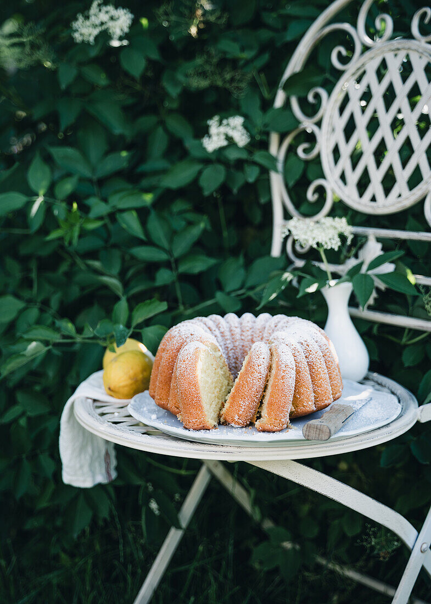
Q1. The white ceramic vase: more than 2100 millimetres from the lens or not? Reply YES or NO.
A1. NO

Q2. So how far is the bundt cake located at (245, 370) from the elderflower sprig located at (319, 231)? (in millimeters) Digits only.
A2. 261

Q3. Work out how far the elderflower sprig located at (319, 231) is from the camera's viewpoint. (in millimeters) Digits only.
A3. 1042

